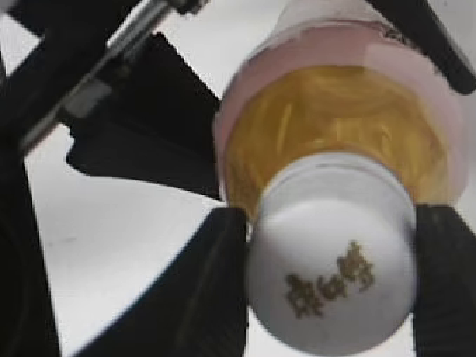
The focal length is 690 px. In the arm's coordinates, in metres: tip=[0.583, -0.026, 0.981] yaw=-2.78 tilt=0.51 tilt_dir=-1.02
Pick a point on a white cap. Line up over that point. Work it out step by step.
White cap: at (330, 273)
Spot straight below the gripper: (333, 259)
Offset right in the picture ≈ 0.001 m
Offset up in the picture ≈ -0.001 m
Picture right, in the arm's axes = (cos(yaw), sin(yaw)) = (cos(-2.78), sin(-2.78)) = (-0.935, -0.354)
Picture up, in the arm's axes = (-sin(yaw), cos(yaw)) = (0.354, -0.935)
Move = offset right * picture right + offset up * picture up = 0.001 * (-0.935, -0.354) + (-0.001) * (0.354, -0.935) = (-0.001, 0.001) m
New position = tip + move = (0.583, -0.026) + (-0.001, 0.001) = (0.582, -0.025) m
Length of the move = sqrt((-0.001)^2 + 0.001^2) = 0.001 m
Lined up before moving (within 0.02 m)? 0.001 < 0.02, so yes
